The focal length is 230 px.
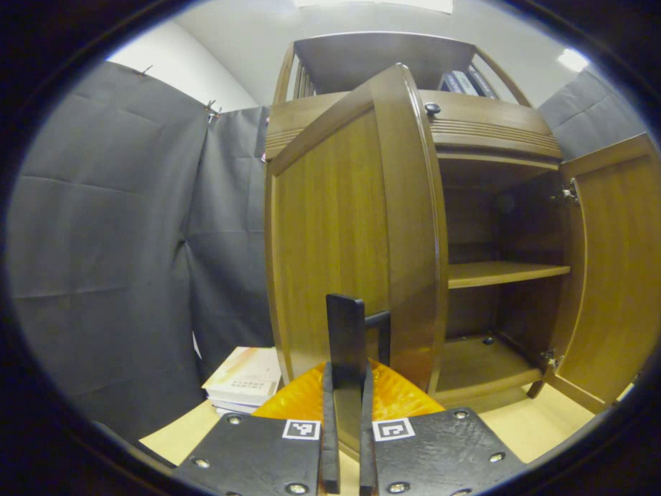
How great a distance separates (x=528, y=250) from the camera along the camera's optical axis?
433mm

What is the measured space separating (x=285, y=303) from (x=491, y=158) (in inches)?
18.40

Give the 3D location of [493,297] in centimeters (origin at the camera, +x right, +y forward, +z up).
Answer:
(54.5, 60.5, -19.1)

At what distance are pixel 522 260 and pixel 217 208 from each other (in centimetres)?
118.2

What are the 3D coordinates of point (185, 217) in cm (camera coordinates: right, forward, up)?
(-67.9, 89.9, 16.2)

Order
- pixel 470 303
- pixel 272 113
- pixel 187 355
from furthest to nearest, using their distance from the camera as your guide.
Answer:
pixel 187 355 > pixel 470 303 > pixel 272 113

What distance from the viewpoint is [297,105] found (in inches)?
14.55

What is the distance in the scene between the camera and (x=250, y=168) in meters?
1.010

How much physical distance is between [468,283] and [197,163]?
1273 millimetres

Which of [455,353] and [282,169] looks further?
[455,353]

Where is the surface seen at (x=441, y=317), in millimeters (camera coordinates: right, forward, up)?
(73, 132, -52)

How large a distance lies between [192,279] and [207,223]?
0.299 meters

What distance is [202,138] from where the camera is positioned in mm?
1006

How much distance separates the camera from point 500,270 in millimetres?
356

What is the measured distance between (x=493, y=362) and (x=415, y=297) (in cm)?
55.5

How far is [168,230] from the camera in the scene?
799mm

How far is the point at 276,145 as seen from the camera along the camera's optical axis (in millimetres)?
369

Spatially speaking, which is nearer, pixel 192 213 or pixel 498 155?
pixel 498 155

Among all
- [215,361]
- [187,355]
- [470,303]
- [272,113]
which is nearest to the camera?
[272,113]

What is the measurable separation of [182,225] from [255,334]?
651 mm

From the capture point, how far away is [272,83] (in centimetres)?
204.8

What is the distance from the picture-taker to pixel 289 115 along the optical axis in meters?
0.371

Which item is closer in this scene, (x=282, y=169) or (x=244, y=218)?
(x=282, y=169)
